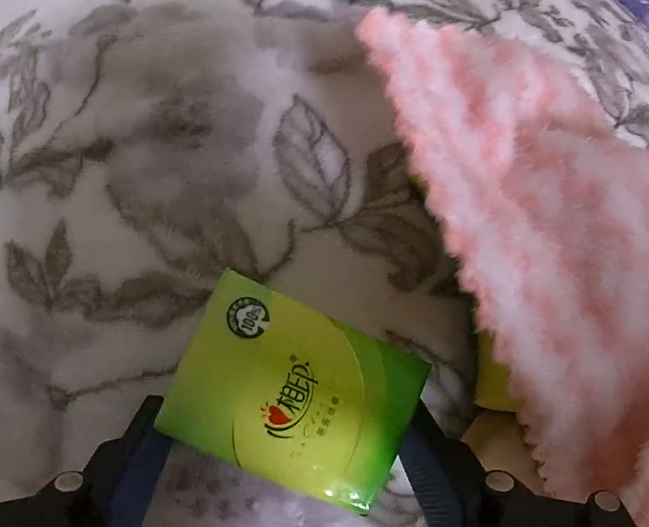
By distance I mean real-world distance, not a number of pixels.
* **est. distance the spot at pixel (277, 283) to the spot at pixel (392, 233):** 4 cm
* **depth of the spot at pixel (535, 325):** 9 cm
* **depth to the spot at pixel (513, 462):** 10 cm
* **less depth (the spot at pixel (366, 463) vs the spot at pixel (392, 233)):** the spot at pixel (366, 463)
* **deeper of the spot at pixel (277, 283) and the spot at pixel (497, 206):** the spot at pixel (277, 283)
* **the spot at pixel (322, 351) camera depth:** 10 cm
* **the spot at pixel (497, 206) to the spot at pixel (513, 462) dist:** 8 cm
